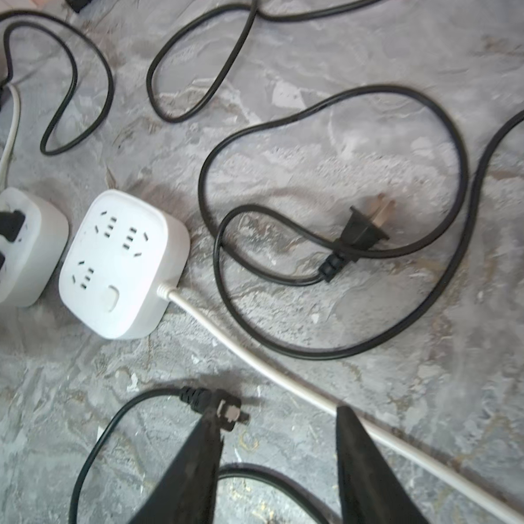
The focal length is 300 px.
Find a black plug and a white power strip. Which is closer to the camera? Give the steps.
Black plug: at (204, 399), depth ≈ 18.9 cm
White power strip: at (130, 247), depth ≈ 22.6 cm
Compare the depths: 18.9 < 22.6
Closer to the camera: black plug
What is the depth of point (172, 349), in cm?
23.1
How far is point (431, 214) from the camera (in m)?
0.180
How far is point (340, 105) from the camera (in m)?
0.219
